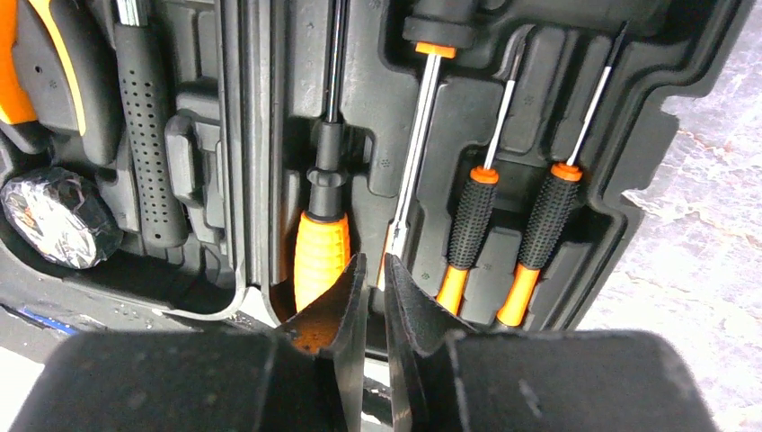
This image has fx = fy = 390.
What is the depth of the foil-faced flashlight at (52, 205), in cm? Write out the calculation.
Real size ≈ 5.4 cm
Edges: (32, 170), (89, 267)
Apparent size = √((89 - 32)² + (267 - 170)²) = 113 px
Distance = focal length × real size / apparent size = 390 × 5.4 / 113 = 18.6 cm
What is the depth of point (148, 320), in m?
0.262
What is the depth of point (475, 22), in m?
0.138
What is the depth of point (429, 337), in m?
0.072
